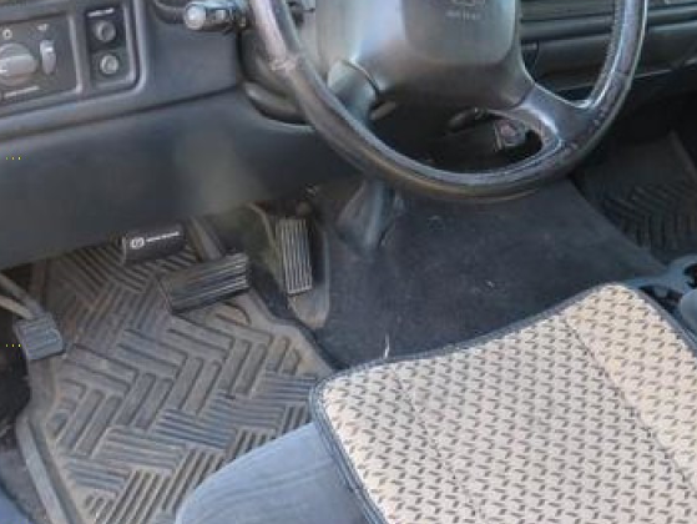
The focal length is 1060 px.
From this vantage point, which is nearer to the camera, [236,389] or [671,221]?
[236,389]

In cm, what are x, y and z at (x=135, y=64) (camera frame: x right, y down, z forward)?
(-26, -25, 132)

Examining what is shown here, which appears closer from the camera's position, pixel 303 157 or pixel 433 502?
pixel 433 502

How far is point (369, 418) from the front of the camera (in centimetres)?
104

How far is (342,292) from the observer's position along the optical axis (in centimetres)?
194

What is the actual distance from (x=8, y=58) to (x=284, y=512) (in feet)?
1.99

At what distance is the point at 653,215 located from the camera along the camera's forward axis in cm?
247

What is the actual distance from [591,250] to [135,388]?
0.97m

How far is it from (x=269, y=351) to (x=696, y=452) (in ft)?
3.22

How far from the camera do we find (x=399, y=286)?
6.46 ft

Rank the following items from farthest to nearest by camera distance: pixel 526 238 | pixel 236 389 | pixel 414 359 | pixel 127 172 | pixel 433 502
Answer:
1. pixel 526 238
2. pixel 236 389
3. pixel 127 172
4. pixel 414 359
5. pixel 433 502

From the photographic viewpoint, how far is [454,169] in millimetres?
2056

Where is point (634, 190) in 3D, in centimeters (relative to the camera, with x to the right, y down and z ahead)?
(68, -17, 251)

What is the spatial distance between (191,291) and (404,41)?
837mm

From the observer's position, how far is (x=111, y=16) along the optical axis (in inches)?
50.0

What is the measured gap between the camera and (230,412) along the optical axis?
1.78 metres

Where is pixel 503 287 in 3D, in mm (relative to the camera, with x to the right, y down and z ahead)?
(298, 49, 2032)

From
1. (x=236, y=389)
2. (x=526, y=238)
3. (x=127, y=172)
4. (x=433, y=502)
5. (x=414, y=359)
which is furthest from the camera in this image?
(x=526, y=238)

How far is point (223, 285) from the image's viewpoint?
1895 mm

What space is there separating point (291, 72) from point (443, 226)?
1060 mm

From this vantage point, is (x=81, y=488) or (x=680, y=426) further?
(x=81, y=488)

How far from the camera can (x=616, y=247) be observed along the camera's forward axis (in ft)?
7.20

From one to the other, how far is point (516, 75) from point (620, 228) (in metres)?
1.17
